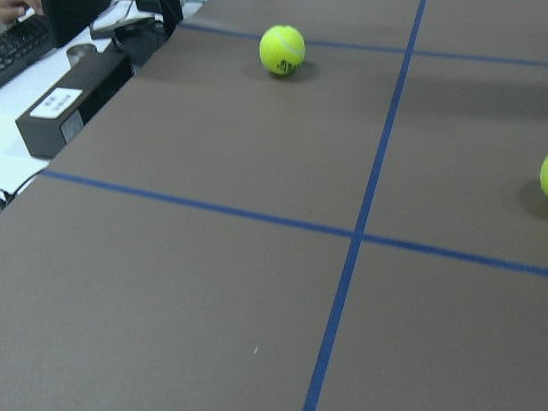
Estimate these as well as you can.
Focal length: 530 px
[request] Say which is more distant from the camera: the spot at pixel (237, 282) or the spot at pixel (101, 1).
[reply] The spot at pixel (101, 1)
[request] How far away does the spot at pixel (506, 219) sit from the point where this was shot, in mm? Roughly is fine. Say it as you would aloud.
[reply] Five hundred fifty-three millimetres
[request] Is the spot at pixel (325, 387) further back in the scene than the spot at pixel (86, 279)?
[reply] No
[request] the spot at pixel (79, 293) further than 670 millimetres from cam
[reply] No
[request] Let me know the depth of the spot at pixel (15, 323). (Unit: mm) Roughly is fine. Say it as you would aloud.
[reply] Four hundred eighty-nine millimetres
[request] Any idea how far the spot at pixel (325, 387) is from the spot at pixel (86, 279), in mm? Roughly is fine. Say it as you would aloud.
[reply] Two hundred fifty-seven millimetres
